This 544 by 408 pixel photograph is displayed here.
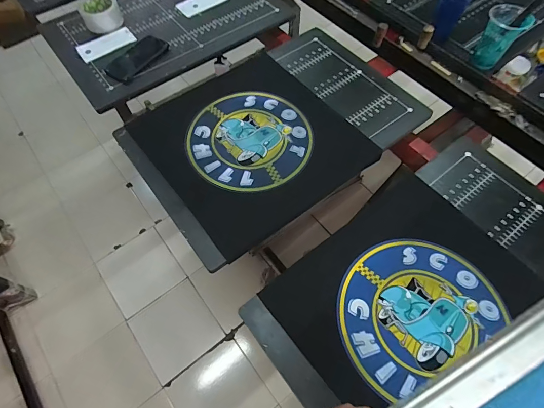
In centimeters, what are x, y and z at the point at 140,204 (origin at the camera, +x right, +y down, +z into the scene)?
(-65.7, 0.1, 166.1)

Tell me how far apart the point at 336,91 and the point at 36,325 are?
1.527m

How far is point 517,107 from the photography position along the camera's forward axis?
2.456 ft

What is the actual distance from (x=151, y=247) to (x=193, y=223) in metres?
1.042

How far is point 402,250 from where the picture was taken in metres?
0.592

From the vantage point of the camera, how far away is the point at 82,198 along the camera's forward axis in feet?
5.848

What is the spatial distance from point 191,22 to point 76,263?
1.233 m

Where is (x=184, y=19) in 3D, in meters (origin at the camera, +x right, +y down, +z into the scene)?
(-0.245, -0.517, 0.934)

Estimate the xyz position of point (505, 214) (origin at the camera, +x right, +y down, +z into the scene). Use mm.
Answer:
(442, 21, 630)

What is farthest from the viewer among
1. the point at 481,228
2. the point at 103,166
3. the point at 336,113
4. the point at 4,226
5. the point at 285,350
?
the point at 103,166

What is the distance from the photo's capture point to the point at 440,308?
54.4 cm

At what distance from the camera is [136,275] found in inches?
59.51

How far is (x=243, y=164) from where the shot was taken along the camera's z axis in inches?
27.24

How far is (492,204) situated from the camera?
640 millimetres

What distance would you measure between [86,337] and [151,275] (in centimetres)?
35.0

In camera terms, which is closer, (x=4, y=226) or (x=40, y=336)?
(x=40, y=336)

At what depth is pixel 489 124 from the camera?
718 millimetres

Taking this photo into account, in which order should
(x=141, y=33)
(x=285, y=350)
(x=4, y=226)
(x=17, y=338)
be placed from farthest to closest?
(x=4, y=226) > (x=17, y=338) > (x=141, y=33) > (x=285, y=350)

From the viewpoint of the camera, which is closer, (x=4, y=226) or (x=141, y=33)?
(x=141, y=33)

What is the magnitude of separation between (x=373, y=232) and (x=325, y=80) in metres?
0.403

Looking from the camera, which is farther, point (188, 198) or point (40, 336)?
point (40, 336)

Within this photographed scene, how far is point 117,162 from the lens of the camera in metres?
1.811

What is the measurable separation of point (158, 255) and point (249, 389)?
695 mm
